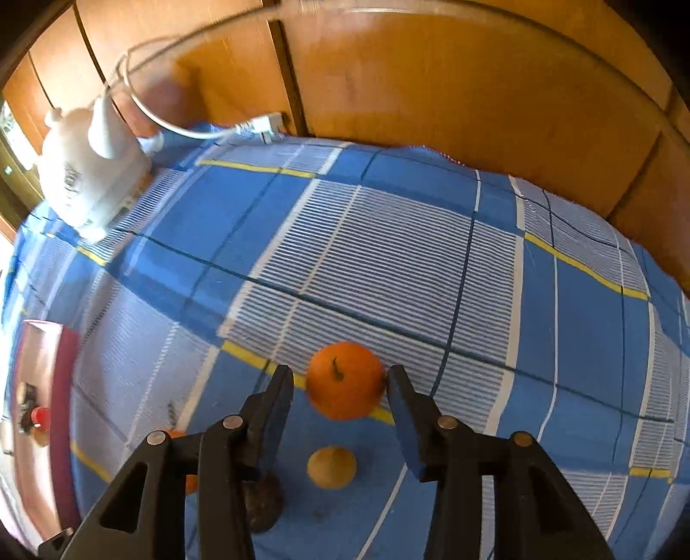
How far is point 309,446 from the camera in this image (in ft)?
0.425

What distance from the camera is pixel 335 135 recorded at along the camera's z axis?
25.8 centimetres

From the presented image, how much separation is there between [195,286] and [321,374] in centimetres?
12.8

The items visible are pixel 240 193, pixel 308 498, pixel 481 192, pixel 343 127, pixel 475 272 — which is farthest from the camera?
pixel 343 127

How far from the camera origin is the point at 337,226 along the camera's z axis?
18.7 centimetres

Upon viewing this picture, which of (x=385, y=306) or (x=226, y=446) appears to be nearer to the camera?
(x=226, y=446)

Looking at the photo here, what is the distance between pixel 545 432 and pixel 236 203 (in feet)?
0.956

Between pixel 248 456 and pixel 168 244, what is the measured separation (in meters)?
0.207

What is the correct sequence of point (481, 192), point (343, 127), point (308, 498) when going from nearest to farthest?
1. point (308, 498)
2. point (481, 192)
3. point (343, 127)

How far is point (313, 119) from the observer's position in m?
0.249

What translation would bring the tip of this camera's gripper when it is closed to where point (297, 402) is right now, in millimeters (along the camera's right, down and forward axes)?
(-25, 21, 11)

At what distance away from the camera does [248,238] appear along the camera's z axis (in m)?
0.190

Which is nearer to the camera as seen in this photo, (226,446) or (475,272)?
(226,446)

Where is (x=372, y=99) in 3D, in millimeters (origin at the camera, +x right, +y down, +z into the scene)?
(32, -198, 204)

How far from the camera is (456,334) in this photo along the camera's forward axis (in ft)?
0.476

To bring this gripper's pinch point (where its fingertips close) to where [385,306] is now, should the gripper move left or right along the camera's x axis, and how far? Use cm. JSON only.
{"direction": "right", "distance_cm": 2.7}

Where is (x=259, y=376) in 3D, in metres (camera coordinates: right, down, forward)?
(-0.048, 0.045, 0.148)

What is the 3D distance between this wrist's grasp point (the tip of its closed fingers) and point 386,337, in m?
0.036

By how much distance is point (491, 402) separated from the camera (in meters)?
0.125

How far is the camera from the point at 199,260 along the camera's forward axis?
18.6 centimetres

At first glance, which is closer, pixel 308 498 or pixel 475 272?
pixel 308 498

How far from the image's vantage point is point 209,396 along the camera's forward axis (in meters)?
0.144

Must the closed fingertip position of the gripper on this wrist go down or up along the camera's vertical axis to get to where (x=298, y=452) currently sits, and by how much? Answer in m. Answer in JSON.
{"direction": "down", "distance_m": 0.047}

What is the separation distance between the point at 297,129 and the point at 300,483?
33.9cm

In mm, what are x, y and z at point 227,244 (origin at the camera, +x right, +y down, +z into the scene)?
(-87, -44, 190)

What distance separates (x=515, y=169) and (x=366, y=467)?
290 mm

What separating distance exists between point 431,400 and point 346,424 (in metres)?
0.061
